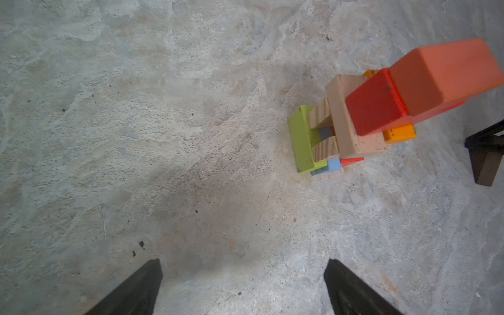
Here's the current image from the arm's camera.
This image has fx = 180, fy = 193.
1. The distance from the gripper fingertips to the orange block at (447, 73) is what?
14.0cm
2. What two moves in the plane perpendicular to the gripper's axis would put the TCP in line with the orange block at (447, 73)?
right: 10.3cm / up: 8.7cm
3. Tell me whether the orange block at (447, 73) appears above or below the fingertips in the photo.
above
